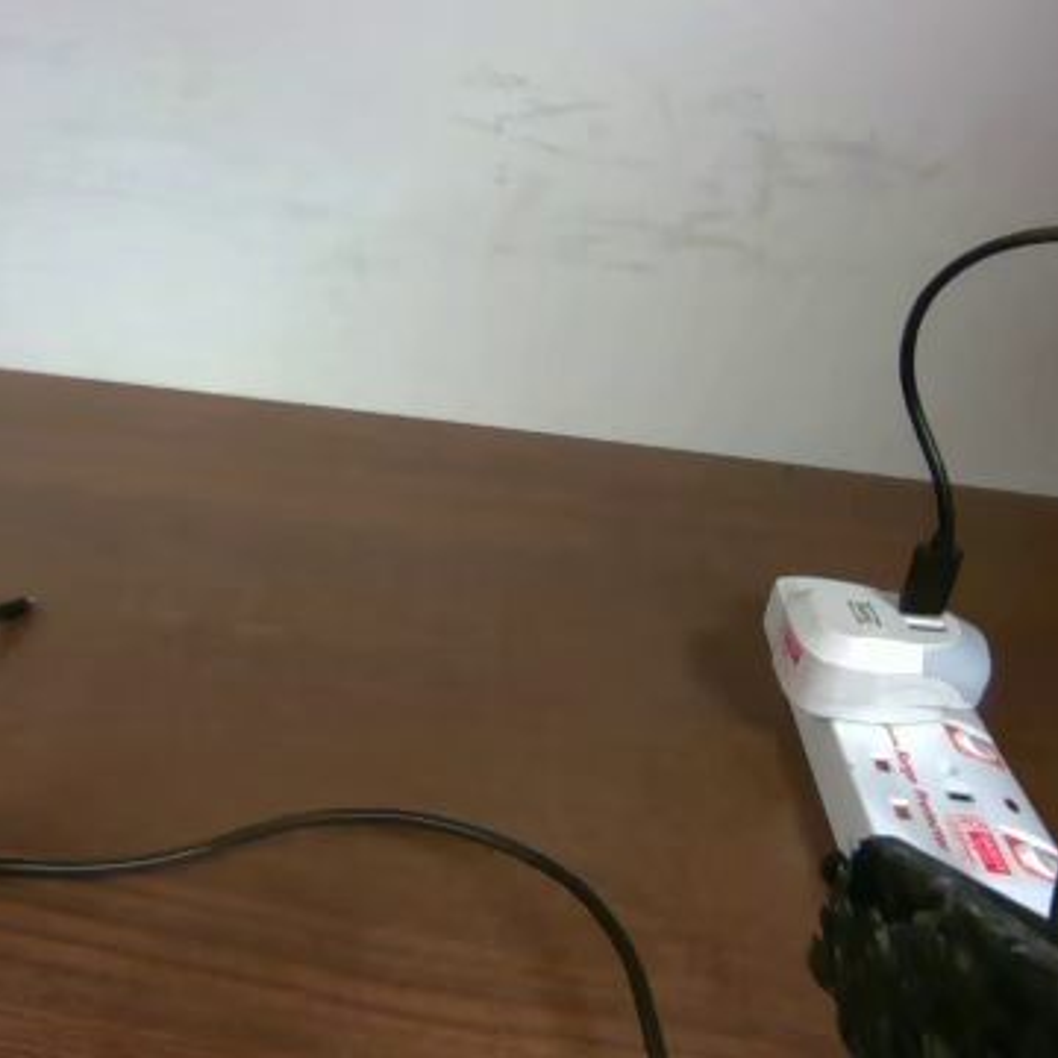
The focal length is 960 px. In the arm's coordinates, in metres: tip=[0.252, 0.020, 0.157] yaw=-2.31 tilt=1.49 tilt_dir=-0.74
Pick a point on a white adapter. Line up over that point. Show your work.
White adapter: pixel (880, 671)
Going straight down, the gripper lands: below the picture
Gap right in the picture ~ 0.180 m
Gap up in the picture ~ 0.206 m
Picture right, in the arm's axes = (cos(yaw), sin(yaw)) = (cos(-2.31), sin(-2.31)) = (-0.674, -0.739)
Picture up, in the arm's axes = (-sin(yaw), cos(yaw)) = (0.739, -0.674)
Move = gap right * picture right + gap up * picture up = 0.180 * (-0.674, -0.739) + 0.206 * (0.739, -0.674) = (0.031, -0.272) m
New position = tip + move = (0.252, 0.020) + (0.031, -0.272) = (0.283, -0.252) m
Distance to move = sqrt(0.031**2 + (-0.272)**2) = 0.274 m
Lined up already (within 0.02 m)? 0.274 >= 0.02, so no
